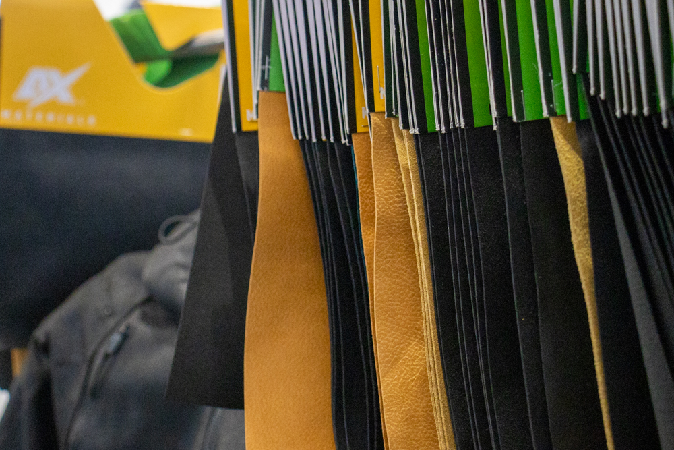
Distance of the hanging leather swatch at pixel 218,278 from the lens (millimeters)?
522 millimetres
